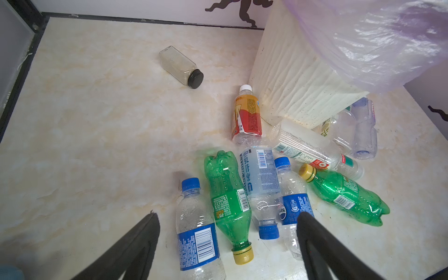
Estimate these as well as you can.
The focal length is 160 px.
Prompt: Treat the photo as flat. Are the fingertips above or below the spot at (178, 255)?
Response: Above

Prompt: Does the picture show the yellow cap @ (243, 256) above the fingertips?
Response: No

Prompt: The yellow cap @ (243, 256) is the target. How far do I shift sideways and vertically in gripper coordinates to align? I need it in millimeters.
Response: Right 25 mm, down 160 mm

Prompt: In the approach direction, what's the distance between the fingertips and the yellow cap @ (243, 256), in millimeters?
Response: 65 mm

